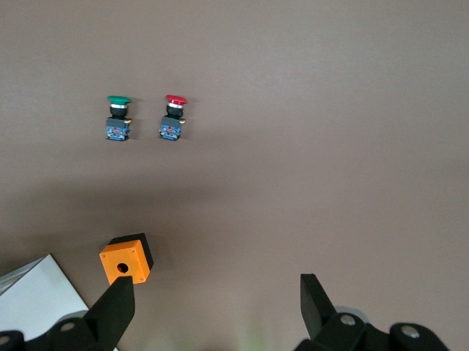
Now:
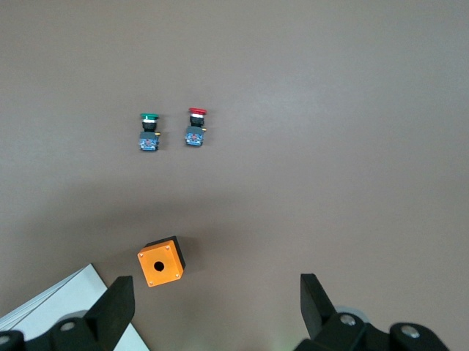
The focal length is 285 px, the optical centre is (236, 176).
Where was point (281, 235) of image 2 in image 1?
[258, 241]
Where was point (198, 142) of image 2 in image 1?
[174, 137]
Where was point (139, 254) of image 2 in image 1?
[101, 254]
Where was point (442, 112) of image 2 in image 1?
[451, 128]
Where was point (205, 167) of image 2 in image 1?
[181, 163]
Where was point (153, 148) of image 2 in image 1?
[122, 137]
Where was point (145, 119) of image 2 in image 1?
[114, 104]
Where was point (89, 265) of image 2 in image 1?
[49, 255]
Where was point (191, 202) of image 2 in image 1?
[163, 200]
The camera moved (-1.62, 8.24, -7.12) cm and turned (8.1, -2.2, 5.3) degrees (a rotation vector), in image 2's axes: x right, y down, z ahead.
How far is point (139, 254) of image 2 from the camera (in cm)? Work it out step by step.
In image 1: (101, 254)
Lens distortion: small
With the camera's turn undone = (101, 254) rotated by (-8.1, 2.2, -5.3) degrees = (117, 310)
Shift in y = 310 - 254 = 56 px
Pixels from centre = 310 - 176 = 134 px
Depth = (focal length * move down - pixels from centre * move ahead) / shift = (285 * 8.24 - 134 * (-7.12)) / 56 = (2348.4 - (-954.08)) / 56 = 3302.48 / 56 = 59.0 cm
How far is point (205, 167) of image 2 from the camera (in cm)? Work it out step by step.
In image 1: (181, 163)
Lens distortion: small
With the camera's turn undone = (181, 163) rotated by (-8.1, 2.2, -5.3) degrees = (193, 208)
Shift in y = 208 - 167 = 41 px
Pixels from centre = 208 - 176 = 32 px
Depth = (focal length * move down - pixels from centre * move ahead) / shift = (285 * 8.24 - 32 * (-7.12)) / 41 = (2348.4 - (-227.84)) / 41 = 2576.24 / 41 = 62.8 cm
